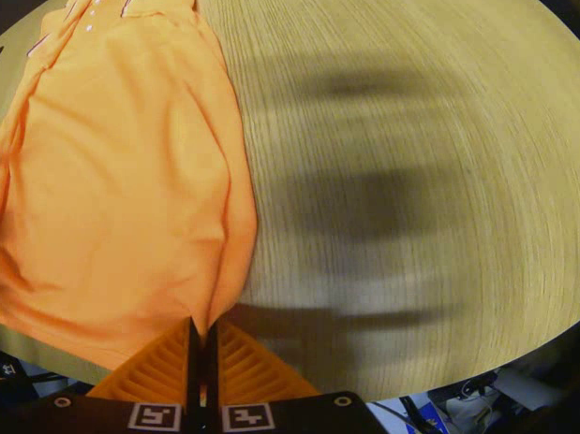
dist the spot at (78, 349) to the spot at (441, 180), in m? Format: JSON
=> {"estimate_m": 0.259}
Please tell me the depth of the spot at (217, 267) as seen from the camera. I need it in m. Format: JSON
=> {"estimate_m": 0.151}
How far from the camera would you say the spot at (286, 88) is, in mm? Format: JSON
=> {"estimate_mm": 179}
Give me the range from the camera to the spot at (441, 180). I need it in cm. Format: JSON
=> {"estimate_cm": 15.5}
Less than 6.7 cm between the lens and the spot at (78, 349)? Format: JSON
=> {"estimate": false}
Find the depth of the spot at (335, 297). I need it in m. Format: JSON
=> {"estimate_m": 0.150}
